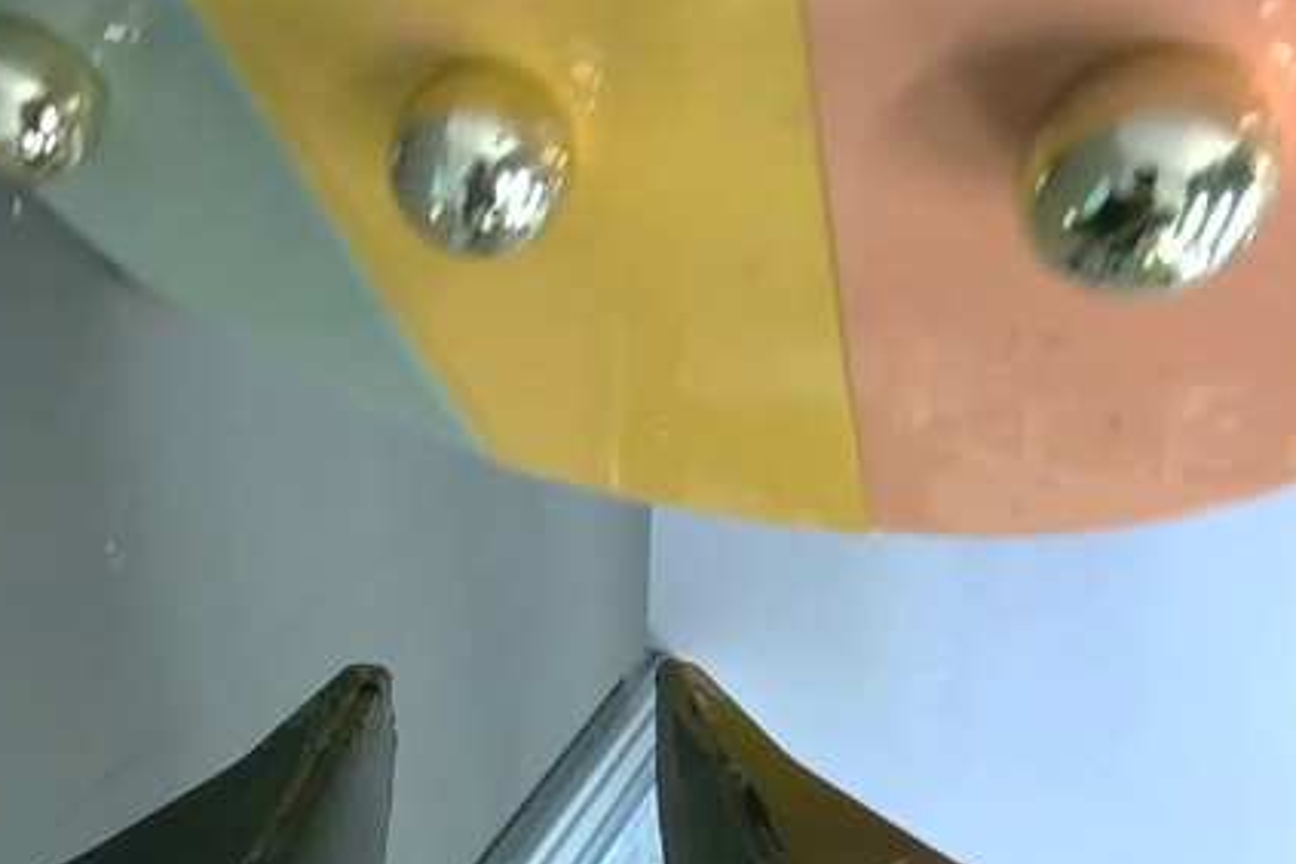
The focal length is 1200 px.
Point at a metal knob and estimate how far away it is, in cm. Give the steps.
Location: (1153, 157)
Edge pixels: (1150, 50), (1150, 292)
Size in the image = 292 − 50 = 242 px
True size ≈ 2.2 cm
Depth = focal length × true size / size in the image = 1200 × 2.2 / 242 = 10.9 cm
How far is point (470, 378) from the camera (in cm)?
21.0
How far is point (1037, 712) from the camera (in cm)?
62.1
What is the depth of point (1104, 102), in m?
0.11
